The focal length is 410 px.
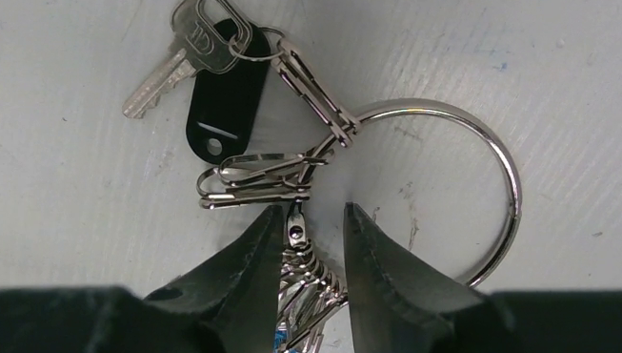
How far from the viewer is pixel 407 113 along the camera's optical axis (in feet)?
0.450

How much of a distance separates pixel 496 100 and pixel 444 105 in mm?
17

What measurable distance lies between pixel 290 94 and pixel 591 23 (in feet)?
0.320

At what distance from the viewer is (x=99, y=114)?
5.51 inches

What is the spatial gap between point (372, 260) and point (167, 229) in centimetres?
9.5

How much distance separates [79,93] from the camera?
137mm

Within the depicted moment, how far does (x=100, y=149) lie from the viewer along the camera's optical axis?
0.145 meters

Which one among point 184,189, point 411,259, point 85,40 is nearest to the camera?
point 411,259

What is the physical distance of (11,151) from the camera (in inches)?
5.74

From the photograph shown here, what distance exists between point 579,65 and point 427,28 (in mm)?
52

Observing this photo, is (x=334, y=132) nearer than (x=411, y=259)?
No

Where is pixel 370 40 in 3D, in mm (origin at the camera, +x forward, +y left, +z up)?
(128, -19, 43)

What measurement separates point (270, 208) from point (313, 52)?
0.053 m

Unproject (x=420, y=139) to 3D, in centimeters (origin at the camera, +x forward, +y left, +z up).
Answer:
(14.1, -3.8, 1.3)

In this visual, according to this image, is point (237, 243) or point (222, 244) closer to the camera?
point (237, 243)

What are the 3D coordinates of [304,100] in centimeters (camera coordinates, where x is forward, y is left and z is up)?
(13.6, 0.2, 2.5)

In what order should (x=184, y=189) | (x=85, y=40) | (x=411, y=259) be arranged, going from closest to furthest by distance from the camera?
(x=411, y=259), (x=85, y=40), (x=184, y=189)

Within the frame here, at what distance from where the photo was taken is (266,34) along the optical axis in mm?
128

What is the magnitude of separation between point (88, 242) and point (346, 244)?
10.1 centimetres

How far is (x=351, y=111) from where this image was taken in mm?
138

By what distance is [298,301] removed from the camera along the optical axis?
0.167 meters

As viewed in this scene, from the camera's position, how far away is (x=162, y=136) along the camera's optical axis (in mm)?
143
